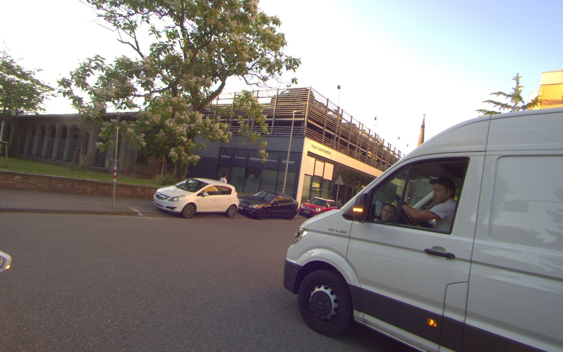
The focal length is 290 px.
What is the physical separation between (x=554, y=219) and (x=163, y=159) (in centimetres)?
2708

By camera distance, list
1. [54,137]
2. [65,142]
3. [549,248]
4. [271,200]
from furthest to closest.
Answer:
[54,137] > [65,142] > [271,200] > [549,248]

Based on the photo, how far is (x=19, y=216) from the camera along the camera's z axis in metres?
7.33

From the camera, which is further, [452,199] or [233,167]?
[233,167]

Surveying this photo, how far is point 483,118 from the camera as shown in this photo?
8.78ft

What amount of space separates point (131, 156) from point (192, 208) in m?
19.7

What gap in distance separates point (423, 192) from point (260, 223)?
9.55m

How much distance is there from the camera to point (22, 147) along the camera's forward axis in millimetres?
41306

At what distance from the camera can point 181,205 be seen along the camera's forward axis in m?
11.0

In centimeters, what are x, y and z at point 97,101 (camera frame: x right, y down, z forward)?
(-628, -269, 982)

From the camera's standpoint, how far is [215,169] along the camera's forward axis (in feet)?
92.5

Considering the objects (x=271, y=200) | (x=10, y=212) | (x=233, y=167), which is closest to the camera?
(x=10, y=212)

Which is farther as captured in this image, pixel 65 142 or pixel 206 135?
pixel 65 142

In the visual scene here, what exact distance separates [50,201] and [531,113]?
12.2m

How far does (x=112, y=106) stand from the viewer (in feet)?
33.8

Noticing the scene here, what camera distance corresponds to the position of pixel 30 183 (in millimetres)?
10447

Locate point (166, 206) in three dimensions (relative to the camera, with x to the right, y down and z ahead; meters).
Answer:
(-4.37, 0.81, 10.91)

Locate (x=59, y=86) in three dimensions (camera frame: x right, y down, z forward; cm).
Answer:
(-818, -343, 1062)

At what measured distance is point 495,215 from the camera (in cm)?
245

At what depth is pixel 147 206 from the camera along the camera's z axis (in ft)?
40.0

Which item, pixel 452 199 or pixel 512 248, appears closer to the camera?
pixel 512 248

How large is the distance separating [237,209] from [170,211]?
137 inches

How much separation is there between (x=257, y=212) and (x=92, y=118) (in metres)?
7.85
